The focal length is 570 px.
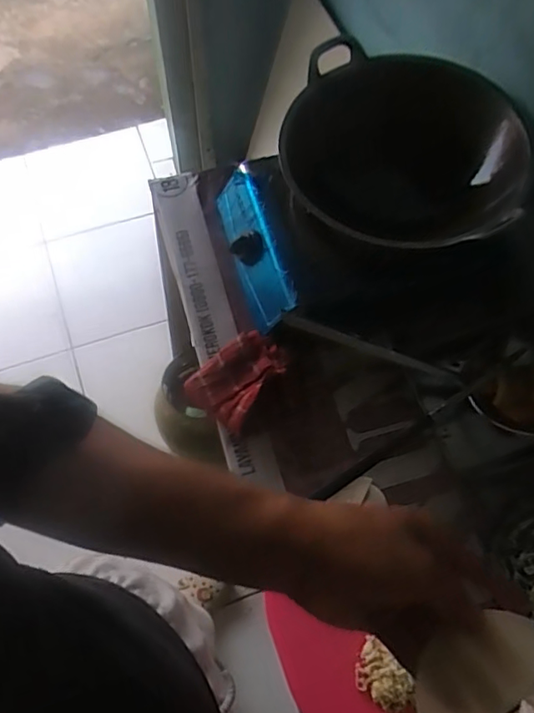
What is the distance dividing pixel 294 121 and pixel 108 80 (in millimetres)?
1743

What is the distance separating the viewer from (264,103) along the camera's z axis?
1671mm

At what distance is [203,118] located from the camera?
1.776 metres

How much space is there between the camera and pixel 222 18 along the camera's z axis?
148.6cm

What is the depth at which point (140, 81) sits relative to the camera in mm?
2238

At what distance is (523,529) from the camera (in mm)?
733

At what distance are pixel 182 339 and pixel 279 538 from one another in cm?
98.6

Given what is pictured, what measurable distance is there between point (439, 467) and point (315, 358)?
0.225 m

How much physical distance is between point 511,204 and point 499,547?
0.433m

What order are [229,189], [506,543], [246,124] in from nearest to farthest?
[506,543] < [229,189] < [246,124]

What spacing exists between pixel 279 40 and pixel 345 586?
153.4 cm

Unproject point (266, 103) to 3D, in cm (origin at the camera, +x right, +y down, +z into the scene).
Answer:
(-0.3, -71.5, 166.4)

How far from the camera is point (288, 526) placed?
30.9 centimetres

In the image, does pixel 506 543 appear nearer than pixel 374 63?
Yes

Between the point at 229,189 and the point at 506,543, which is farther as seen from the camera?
the point at 229,189

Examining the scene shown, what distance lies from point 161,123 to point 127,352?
2.796ft

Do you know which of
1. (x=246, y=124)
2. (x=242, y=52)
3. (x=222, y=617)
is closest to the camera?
(x=222, y=617)

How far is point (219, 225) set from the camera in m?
0.934

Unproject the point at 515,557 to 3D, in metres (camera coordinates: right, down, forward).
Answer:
(0.316, 0.256, 0.720)

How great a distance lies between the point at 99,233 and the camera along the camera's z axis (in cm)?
187.8

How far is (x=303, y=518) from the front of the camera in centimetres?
31.0

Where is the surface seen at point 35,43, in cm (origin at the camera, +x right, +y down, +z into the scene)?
(-91.4, -122.6, 229.0)
